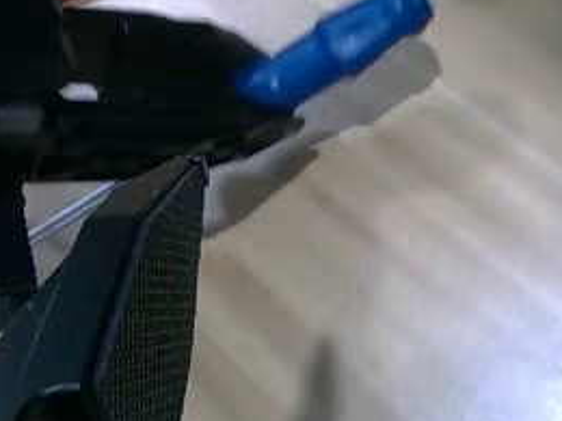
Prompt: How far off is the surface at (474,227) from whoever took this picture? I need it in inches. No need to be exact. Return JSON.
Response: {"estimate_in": 10}

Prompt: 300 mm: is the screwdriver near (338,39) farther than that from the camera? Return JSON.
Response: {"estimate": false}

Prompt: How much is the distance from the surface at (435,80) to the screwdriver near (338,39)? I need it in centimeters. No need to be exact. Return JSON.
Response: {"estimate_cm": 4}

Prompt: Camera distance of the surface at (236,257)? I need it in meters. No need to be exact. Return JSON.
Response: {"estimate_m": 0.27}

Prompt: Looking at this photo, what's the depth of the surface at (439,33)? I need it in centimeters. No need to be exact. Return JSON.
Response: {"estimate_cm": 27}

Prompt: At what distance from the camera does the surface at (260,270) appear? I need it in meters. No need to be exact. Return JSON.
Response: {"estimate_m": 0.26}

